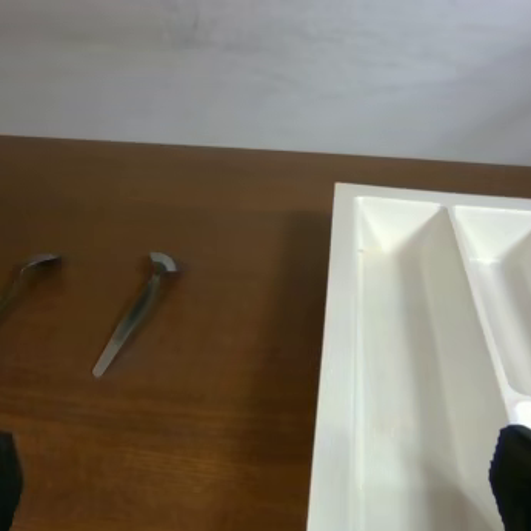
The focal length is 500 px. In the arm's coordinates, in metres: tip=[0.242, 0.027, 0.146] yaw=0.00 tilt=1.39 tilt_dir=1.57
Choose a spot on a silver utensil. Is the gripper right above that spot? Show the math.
Silver utensil: pixel (163, 267)
Going straight down, the gripper lands: below the image
Offset right in the image ≈ -0.077 m
Offset up in the image ≈ 0.279 m
Image right, in the arm's axes = (cos(yaw), sin(yaw)) = (cos(0.00), sin(0.00)) = (1.000, 0.000)
Image up, in the arm's axes = (-sin(yaw), cos(yaw)) = (0.000, 1.000)
Move = offset right × image right + offset up × image up = -0.077 × (1.000, 0.000) + 0.279 × (0.000, 1.000) = (-0.077, 0.279) m
Target = tip + move = (0.242, 0.027) + (-0.077, 0.279) = (0.165, 0.306) m
Distance to move = √((-0.077)² + 0.279²) = 0.289 m
Lined up (within 0.02 m)? 0.289 ≥ 0.02, so no
